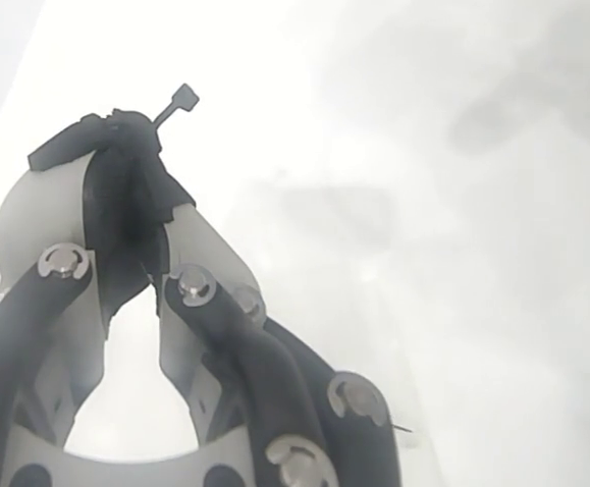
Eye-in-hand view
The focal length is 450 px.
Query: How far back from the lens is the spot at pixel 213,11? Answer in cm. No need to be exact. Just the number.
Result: 28
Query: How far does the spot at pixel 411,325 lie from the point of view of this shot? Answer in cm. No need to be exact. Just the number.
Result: 29
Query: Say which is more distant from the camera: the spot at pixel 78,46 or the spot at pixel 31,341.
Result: spot at pixel 78,46
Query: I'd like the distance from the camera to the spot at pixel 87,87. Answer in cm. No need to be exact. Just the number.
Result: 29
